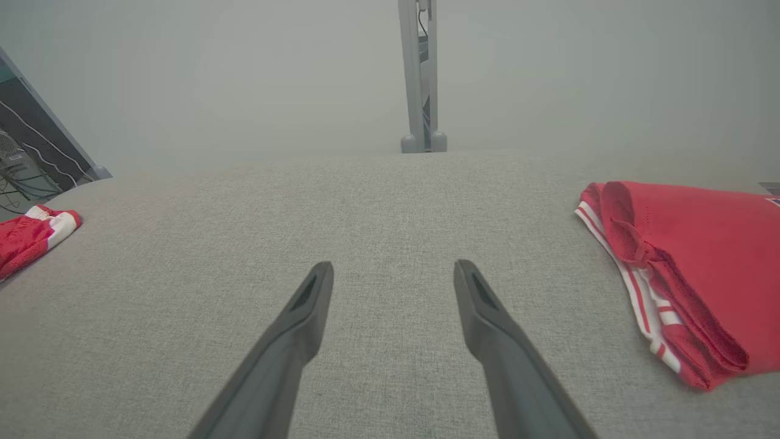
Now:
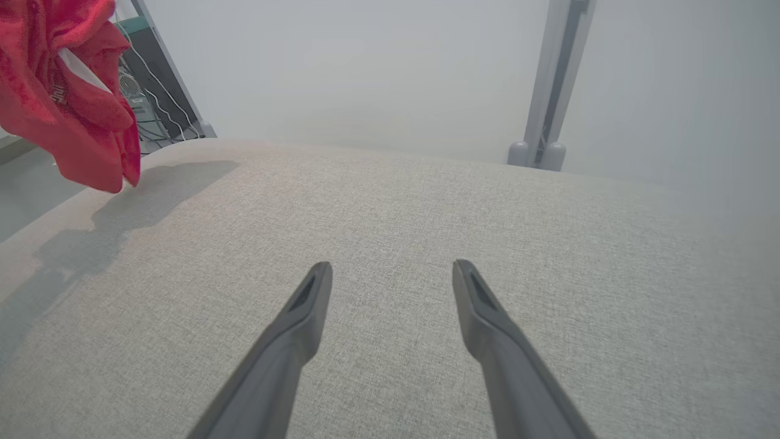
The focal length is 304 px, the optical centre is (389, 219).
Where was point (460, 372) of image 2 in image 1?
[337, 304]
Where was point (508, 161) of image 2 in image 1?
[403, 152]
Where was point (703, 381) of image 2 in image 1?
[503, 268]
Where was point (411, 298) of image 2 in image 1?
[299, 265]
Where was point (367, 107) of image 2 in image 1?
[266, 124]
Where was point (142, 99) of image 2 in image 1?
[22, 154]
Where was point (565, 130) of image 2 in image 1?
[441, 119]
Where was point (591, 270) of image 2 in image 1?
[433, 215]
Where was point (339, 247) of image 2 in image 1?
[238, 243]
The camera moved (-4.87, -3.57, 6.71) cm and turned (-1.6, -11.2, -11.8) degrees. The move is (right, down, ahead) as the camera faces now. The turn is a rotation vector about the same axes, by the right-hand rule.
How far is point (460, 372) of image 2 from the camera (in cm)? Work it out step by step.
Same point in image 1: (337, 304)
Lens distortion: small
With the camera's turn undone = (337, 304) rotated by (1.6, 11.2, 11.8) degrees = (382, 287)
Shift in y = 287 − 372 = -85 px
Pixels from centre = 287 − 219 = 68 px
Depth = (focal length × move down − pixels from centre × move ahead) / shift = (304 × (-3.57) − 68 × 6.71) / (-85) = (-1085.28 − 456.28) / (-85) = -1541.56 / (-85) = 18.1 cm
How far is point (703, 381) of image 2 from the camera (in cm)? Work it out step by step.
Same point in image 1: (503, 268)
Lens distortion: too large to triangulate
Estimated depth ≈ 16.5 cm
